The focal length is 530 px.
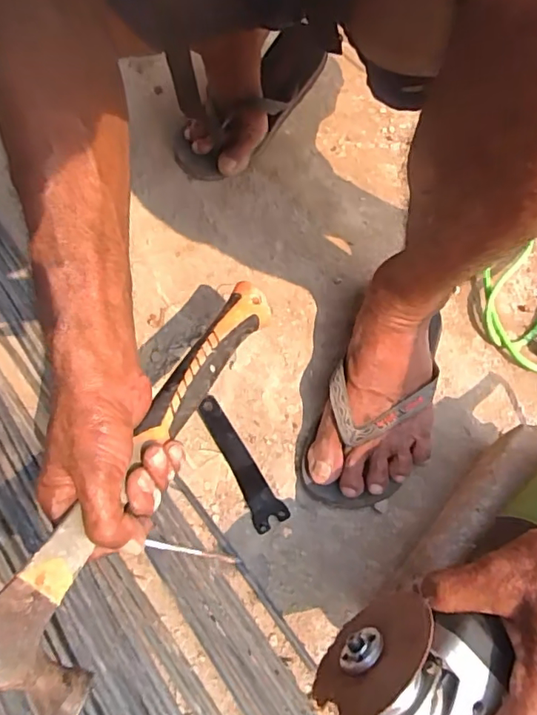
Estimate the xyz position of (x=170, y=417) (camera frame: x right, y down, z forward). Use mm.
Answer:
(-71, 43, 388)

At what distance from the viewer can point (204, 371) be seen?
416mm

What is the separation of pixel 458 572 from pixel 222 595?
219mm

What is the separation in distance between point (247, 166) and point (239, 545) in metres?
0.43

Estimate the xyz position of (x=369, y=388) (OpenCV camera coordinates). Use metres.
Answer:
(0.092, 0.027, 0.477)

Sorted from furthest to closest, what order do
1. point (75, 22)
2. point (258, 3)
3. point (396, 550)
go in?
1. point (396, 550)
2. point (258, 3)
3. point (75, 22)

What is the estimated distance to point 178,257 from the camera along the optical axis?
0.62 meters

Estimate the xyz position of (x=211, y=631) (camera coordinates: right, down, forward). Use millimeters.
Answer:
(-47, 228, 449)

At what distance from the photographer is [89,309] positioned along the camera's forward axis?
340 mm

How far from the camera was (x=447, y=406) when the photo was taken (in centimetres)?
53.7

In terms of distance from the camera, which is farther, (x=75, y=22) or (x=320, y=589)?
(x=320, y=589)

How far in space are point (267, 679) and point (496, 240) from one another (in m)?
0.38

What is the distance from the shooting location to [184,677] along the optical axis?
1.447 ft

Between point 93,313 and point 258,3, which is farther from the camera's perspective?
point 258,3

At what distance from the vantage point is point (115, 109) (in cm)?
36.2

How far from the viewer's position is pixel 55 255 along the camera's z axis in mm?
336

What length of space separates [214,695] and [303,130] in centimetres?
64.6

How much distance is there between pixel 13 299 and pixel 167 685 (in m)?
0.41

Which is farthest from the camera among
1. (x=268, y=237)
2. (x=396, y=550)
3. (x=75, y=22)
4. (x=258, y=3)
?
(x=268, y=237)

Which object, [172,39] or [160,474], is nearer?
[160,474]

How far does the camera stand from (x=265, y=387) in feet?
1.77

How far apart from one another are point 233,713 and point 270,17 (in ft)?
1.90

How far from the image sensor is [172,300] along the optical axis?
1.938 ft
